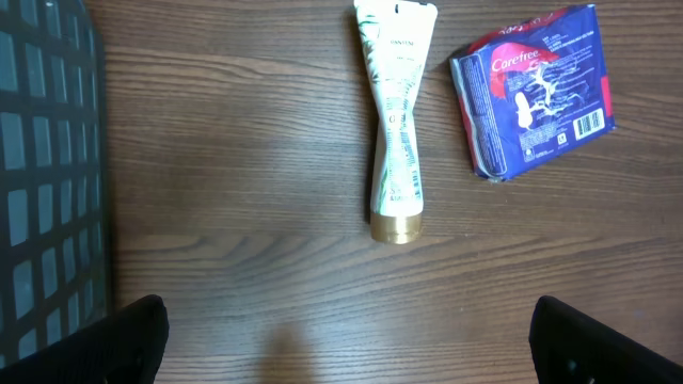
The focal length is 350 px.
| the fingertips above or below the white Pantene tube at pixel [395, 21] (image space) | below |
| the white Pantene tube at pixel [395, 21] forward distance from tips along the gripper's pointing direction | 9.8 in |
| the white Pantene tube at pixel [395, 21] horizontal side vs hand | right |
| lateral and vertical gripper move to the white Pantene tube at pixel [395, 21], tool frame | 1.7 in to the right, 2.9 in up |
